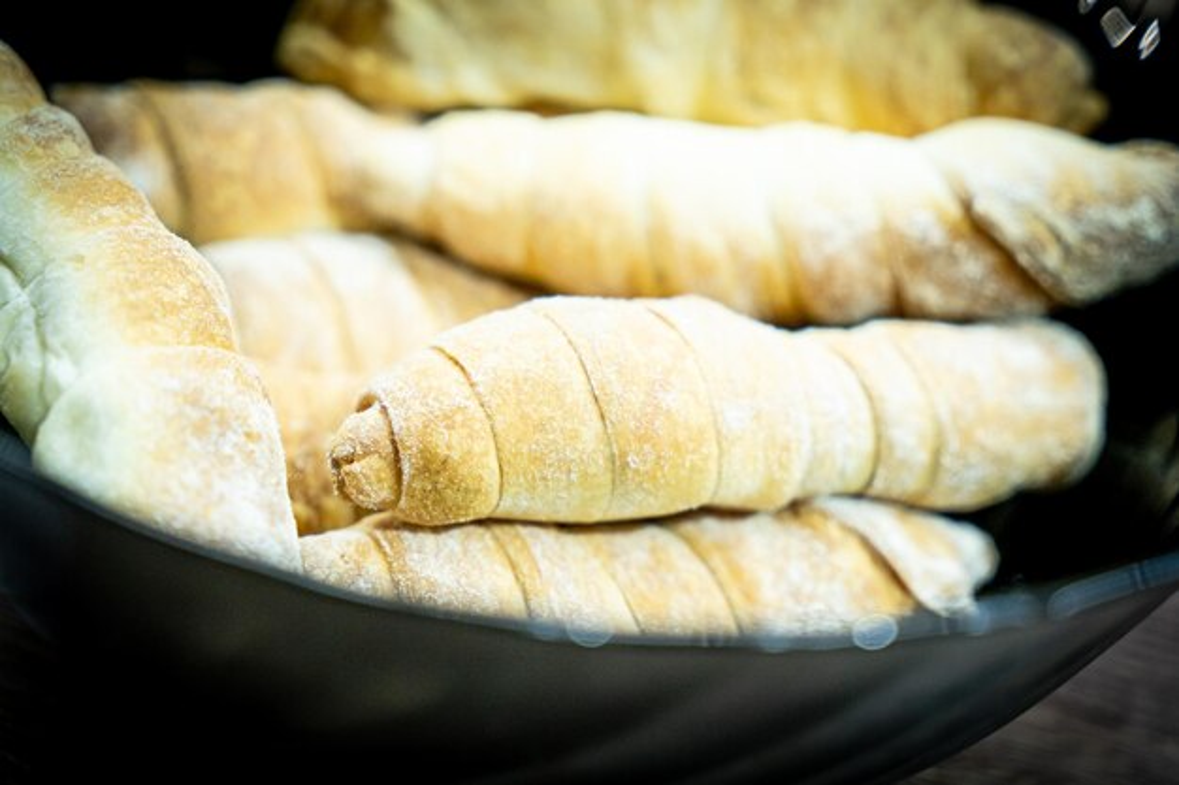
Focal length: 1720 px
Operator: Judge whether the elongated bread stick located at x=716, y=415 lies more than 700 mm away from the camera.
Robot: no
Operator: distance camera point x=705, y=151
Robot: roughly 35 cm
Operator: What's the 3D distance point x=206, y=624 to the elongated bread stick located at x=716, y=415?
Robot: roughly 11 cm
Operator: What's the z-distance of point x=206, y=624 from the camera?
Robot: roughly 21 cm
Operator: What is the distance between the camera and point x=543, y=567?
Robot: roughly 28 cm
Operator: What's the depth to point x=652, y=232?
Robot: roughly 34 cm
